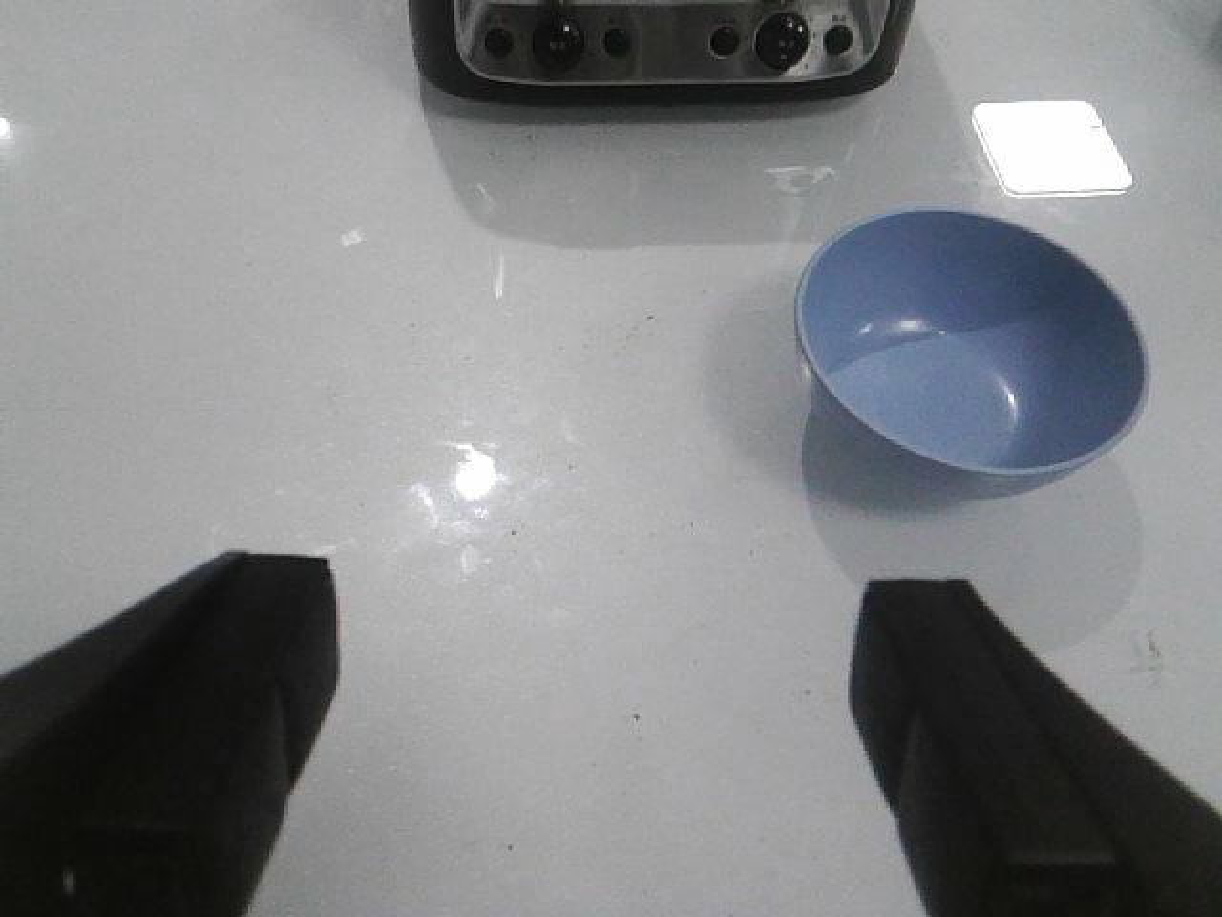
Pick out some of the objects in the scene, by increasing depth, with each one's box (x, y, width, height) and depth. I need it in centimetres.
- blue plastic bowl: [796, 210, 352, 279]; 42.8 cm
- black silver stereo camera: [411, 0, 504, 101]; 48.4 cm

